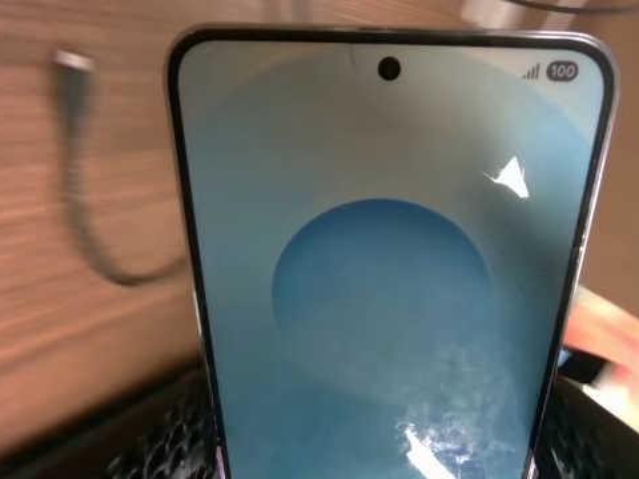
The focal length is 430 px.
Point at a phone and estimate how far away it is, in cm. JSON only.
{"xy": [390, 151], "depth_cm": 7.2}
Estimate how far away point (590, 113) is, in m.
0.069
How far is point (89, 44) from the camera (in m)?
0.197
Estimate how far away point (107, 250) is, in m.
0.269
